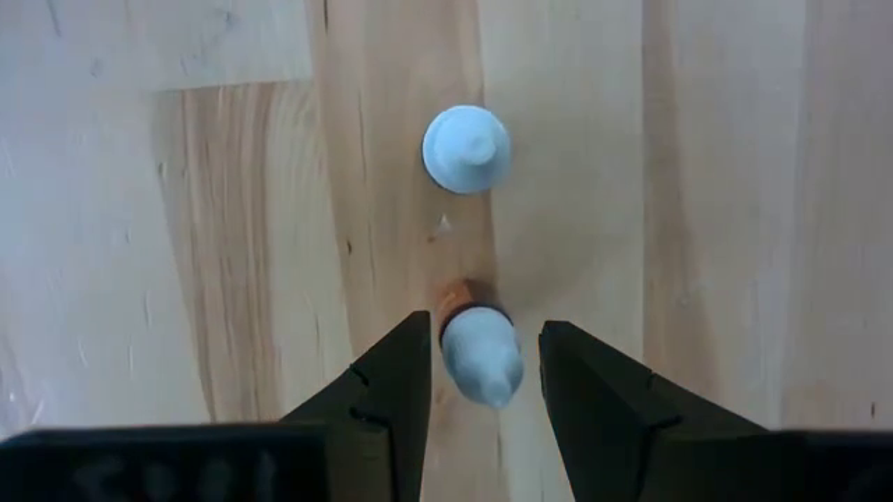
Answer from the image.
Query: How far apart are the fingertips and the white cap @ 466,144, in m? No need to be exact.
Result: It measures 0.05 m.
